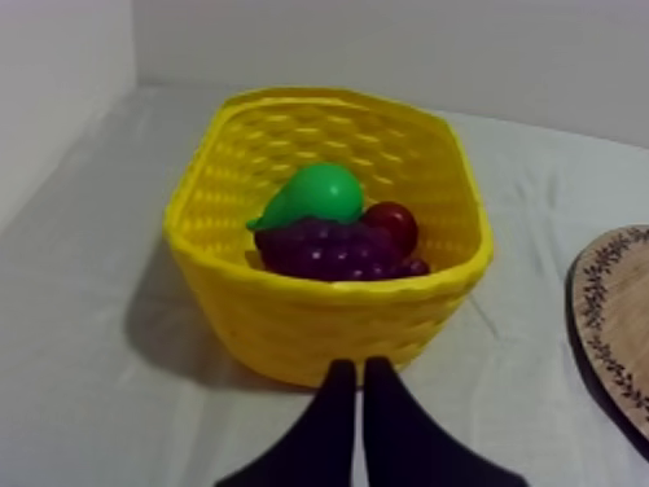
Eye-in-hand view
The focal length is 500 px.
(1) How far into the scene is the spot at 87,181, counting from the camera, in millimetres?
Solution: Relative to the camera, the spot at 87,181 sits at a depth of 488 millimetres.
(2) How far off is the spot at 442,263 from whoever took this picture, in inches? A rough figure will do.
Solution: The spot at 442,263 sits 13 inches from the camera.
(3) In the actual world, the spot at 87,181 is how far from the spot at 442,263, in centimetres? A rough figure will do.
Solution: Measured in 3D, the distance from the spot at 87,181 to the spot at 442,263 is 37 centimetres.
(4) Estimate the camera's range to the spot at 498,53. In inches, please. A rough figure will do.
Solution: The camera is separated from the spot at 498,53 by 23 inches.
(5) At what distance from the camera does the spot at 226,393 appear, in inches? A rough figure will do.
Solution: Measured from the camera, the spot at 226,393 is 12 inches away.
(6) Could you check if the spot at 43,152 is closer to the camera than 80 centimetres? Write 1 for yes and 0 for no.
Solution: 1
